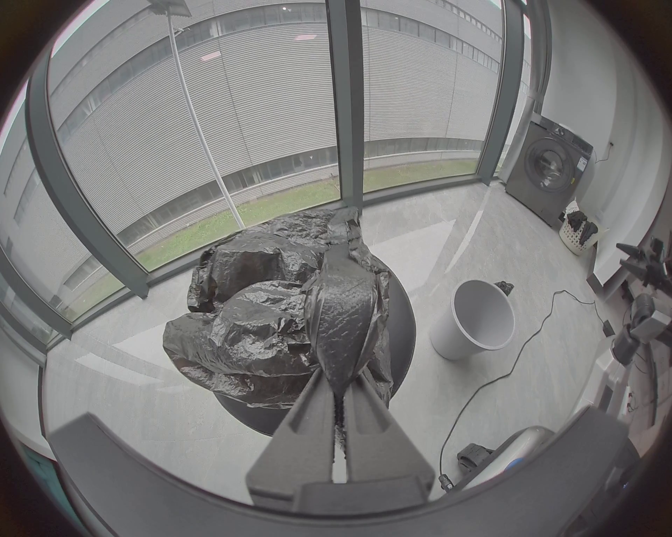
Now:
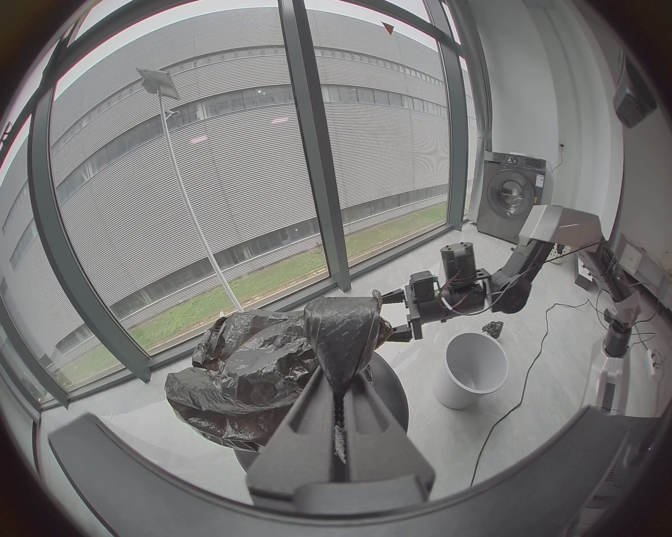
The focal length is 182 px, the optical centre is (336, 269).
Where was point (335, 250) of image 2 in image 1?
[352, 183]
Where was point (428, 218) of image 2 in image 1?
[454, 169]
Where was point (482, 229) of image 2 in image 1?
[510, 191]
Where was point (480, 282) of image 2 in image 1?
moved
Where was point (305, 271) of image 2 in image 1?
[315, 201]
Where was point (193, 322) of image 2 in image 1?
[198, 245]
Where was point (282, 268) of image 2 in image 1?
[294, 197]
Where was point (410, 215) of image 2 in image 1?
[437, 163]
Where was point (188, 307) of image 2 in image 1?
[193, 233]
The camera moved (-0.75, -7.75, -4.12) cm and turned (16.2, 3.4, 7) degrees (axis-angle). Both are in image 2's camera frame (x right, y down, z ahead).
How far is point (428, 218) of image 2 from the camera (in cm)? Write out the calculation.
Match in image 1: (454, 169)
Lens distortion: too large to triangulate
Estimated depth ≈ 151.5 cm
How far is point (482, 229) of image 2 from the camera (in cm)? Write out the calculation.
Match in image 1: (510, 191)
Lens distortion: too large to triangulate
Estimated depth ≈ 146.5 cm
